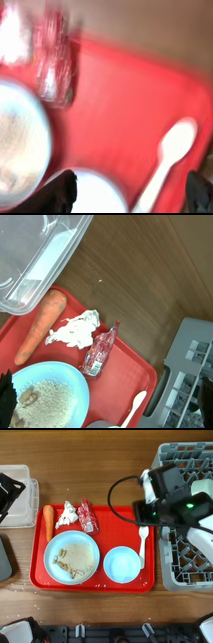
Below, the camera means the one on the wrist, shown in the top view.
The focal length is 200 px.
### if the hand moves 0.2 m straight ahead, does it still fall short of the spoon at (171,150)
No.

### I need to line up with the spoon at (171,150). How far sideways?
0.054 m to the right.

